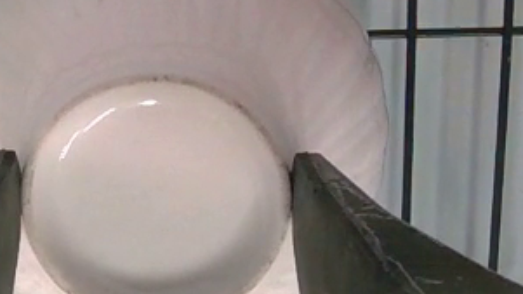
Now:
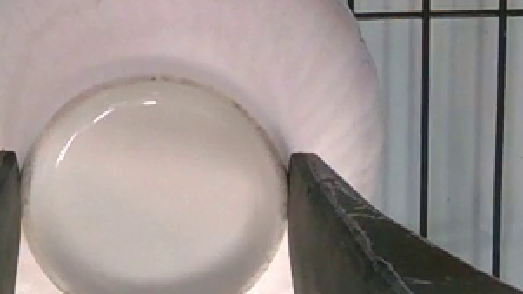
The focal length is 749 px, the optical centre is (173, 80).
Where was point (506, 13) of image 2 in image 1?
[512, 30]
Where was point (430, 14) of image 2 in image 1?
[416, 31]
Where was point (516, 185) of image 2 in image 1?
[517, 224]
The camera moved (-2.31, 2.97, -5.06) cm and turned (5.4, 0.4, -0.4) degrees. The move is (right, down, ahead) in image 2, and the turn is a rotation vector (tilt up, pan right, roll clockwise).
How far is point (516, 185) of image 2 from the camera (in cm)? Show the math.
In image 1: (517, 224)
Lens distortion: small
Without the rotation = (517, 224) rotated by (-5.4, -0.4, 0.4) degrees = (517, 301)
Disparity in y = 301 - 185 = 116 px
Pixels from centre = 301 - 80 = 221 px
Depth = (focal length × move down - pixels from centre × move ahead) / disparity = (749 × 2.97 - 221 × (-5.06)) / 116 = (2224.53 - (-1118.26)) / 116 = 3342.79 / 116 = 28.8 cm
